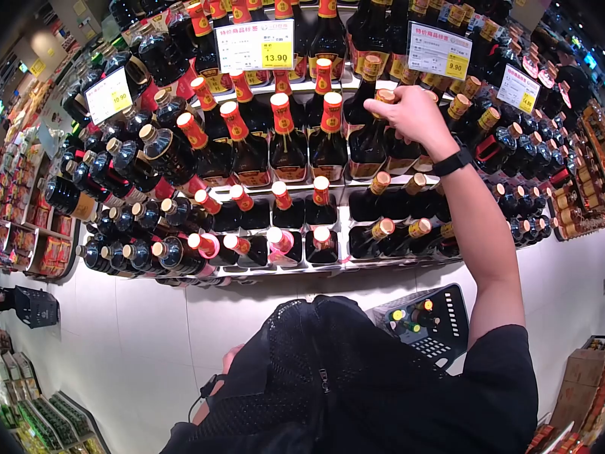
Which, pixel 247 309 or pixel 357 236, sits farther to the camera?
pixel 247 309

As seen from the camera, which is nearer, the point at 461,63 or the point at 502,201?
the point at 461,63

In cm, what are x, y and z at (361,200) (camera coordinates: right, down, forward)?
(14.2, -6.4, 55.6)

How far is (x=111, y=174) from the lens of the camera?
1.474 feet

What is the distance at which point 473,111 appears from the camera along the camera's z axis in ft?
1.467

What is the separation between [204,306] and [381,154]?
150.4 centimetres

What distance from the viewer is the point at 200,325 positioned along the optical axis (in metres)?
1.455

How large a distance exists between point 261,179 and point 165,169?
0.769 ft

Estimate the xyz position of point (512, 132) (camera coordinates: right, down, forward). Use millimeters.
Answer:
(486, -228, 345)

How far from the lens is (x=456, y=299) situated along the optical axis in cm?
100.2

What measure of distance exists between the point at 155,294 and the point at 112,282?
0.610 m

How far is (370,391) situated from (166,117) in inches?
24.68

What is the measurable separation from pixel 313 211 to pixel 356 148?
8.50 inches

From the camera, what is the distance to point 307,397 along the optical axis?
0.213m

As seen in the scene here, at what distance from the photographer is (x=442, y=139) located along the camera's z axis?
26.9 cm

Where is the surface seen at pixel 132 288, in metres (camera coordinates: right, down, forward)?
(-1.450, 0.507, 1.553)

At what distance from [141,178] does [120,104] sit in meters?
0.204

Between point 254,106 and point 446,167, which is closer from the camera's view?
point 446,167

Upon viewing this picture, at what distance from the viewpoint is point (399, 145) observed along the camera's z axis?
0.475m

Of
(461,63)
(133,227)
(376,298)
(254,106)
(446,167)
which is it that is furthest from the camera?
(376,298)

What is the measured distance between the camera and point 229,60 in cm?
35.7

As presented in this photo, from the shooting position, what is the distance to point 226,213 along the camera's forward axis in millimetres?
615

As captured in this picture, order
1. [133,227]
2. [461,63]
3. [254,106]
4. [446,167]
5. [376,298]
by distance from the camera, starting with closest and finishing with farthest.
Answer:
1. [446,167]
2. [461,63]
3. [254,106]
4. [133,227]
5. [376,298]
